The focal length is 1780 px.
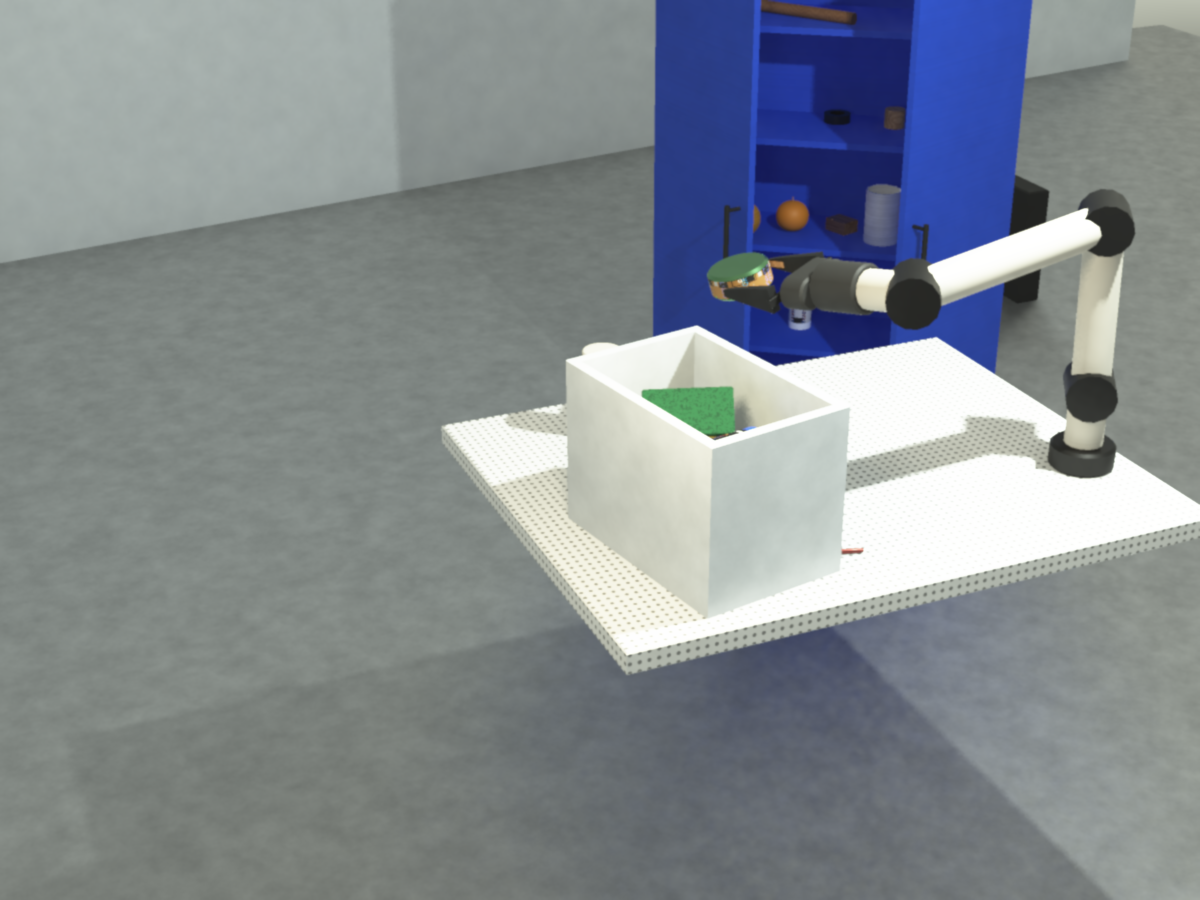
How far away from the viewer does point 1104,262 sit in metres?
2.259

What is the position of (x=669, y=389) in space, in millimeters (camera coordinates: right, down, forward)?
(85, -74, 2173)

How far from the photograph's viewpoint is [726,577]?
2.048m

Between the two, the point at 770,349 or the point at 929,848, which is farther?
the point at 770,349

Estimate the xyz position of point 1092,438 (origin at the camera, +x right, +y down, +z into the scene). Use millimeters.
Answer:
(656, -15, 2367)

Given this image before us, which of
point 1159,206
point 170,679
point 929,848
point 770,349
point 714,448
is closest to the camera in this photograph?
point 714,448

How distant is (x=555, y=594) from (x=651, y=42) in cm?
309.1

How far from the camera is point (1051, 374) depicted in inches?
172.79

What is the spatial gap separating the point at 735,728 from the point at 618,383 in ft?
3.299

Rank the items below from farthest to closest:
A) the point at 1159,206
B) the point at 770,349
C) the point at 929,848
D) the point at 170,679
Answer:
the point at 1159,206 > the point at 770,349 > the point at 170,679 > the point at 929,848

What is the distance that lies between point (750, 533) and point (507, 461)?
0.496 metres

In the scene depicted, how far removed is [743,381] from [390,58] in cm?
363.3

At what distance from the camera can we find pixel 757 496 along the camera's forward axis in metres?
2.028

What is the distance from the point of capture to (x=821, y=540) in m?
2.116

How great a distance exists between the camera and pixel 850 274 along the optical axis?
2217mm

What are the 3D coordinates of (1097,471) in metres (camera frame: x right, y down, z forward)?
(0.663, 0.029, 2.369)

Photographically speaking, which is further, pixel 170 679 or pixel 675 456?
pixel 170 679

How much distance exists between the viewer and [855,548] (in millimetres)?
2191

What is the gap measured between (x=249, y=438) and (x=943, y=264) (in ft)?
7.455

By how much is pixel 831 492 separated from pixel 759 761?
976 millimetres

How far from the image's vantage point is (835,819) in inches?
110.72

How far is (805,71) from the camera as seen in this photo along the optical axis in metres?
3.866

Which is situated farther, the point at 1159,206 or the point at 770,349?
the point at 1159,206
